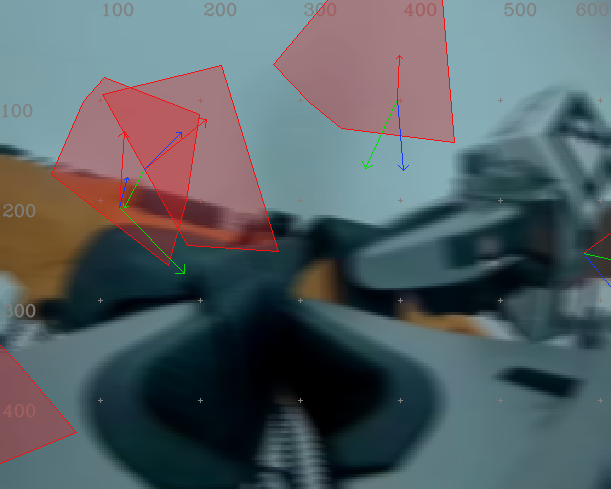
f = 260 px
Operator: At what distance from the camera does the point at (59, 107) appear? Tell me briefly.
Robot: 18.0 inches, roughly.
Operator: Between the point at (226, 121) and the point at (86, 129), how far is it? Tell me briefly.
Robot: The distance is about 16.0 inches.
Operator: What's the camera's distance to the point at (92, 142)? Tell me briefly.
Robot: Approximately 21.0 inches.
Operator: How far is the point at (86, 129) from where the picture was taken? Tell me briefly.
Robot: 20.2 inches or so.
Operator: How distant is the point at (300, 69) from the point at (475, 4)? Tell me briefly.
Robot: Best guess: 28.4 inches.
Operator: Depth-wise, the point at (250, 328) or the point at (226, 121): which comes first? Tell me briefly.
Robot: I'd say the point at (250, 328).
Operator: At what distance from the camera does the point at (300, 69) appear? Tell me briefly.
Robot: About 23.1 inches from the camera.
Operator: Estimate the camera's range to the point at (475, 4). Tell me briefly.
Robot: About 23.8 inches from the camera.
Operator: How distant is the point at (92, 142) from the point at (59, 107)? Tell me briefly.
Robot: ~5.8 inches
